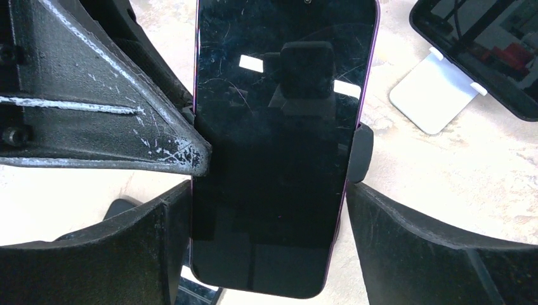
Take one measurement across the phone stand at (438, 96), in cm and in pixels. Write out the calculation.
Actual size: about 6.7 cm
Opposite edges: (411, 71), (457, 114)
Size in pixels = sqrt((457 - 411)^2 + (114 - 71)^2) = 63 px
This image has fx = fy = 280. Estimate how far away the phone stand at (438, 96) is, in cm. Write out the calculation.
Distance = focal length * actual size / size in pixels = 280 * 6.7 / 63 = 29.8 cm
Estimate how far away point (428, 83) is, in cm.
29.8
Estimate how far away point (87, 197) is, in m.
0.322
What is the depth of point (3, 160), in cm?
9.9
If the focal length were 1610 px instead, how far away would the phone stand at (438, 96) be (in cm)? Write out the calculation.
Distance = focal length * actual size / size in pixels = 1610 * 6.7 / 63 = 171.2 cm
